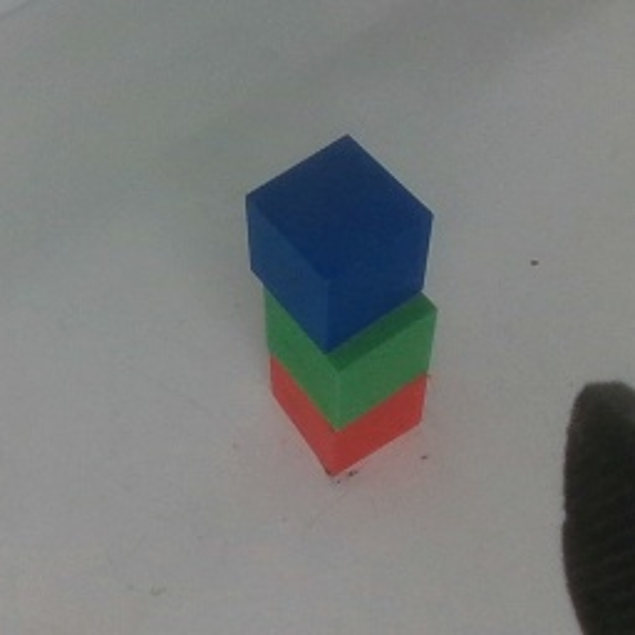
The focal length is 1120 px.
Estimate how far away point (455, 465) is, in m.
0.501
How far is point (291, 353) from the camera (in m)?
0.477
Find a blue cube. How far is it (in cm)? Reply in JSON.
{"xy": [341, 224], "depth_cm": 41.0}
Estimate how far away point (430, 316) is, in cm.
44.8
